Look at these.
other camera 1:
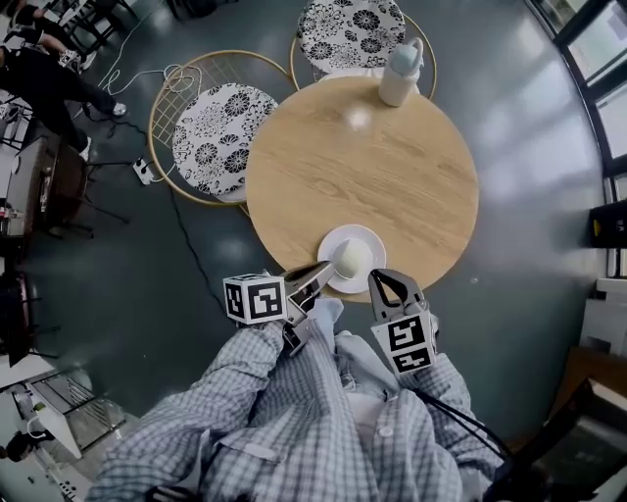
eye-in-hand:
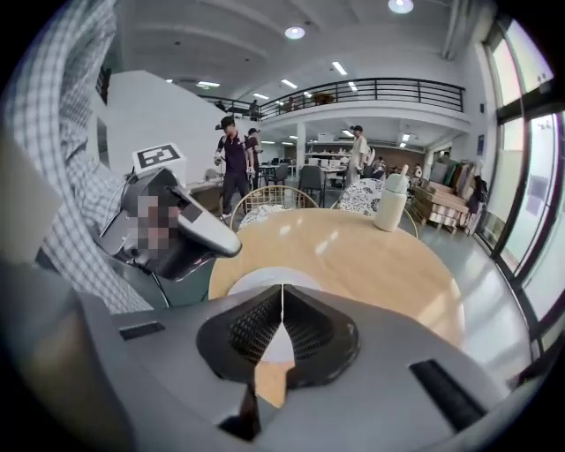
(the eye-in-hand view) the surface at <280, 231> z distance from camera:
37.6 centimetres
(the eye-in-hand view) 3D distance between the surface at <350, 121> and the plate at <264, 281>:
500.8 centimetres
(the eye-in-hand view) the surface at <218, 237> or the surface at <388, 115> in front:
the surface at <218, 237>
